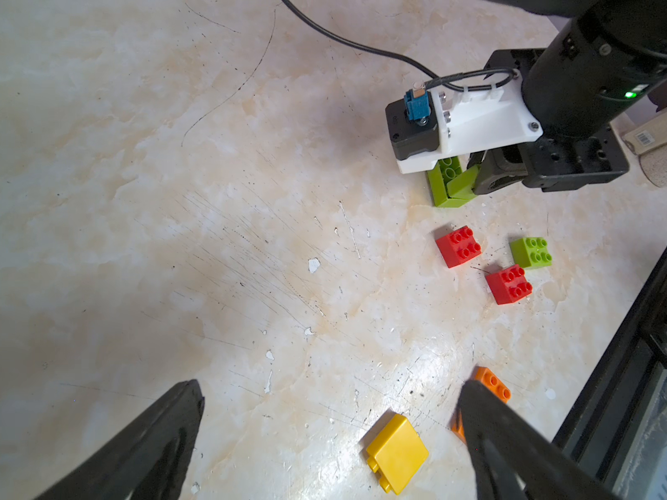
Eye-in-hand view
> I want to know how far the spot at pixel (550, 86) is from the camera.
6.6 in
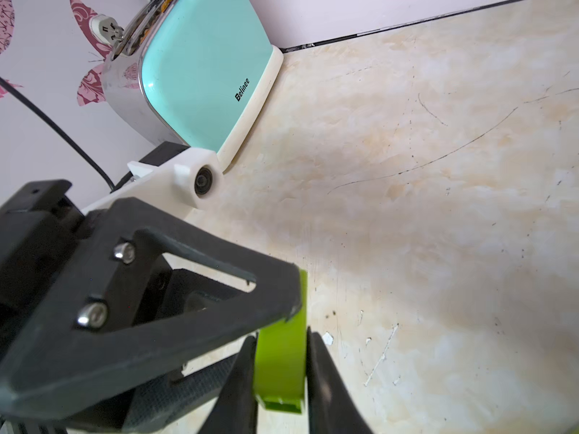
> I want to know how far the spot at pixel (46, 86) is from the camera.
15.8 in
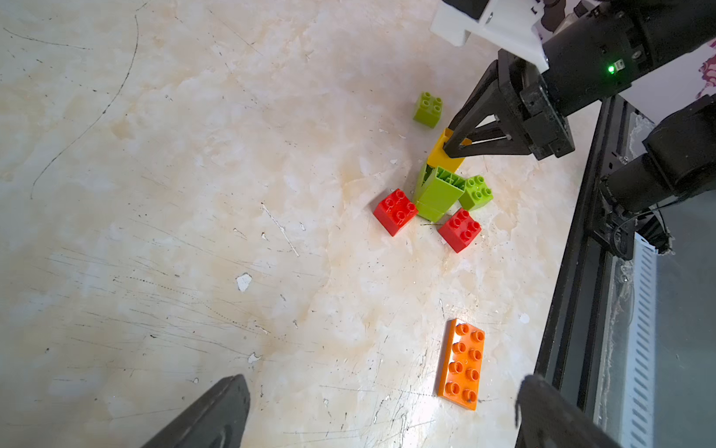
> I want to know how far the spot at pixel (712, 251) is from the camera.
16.9 in
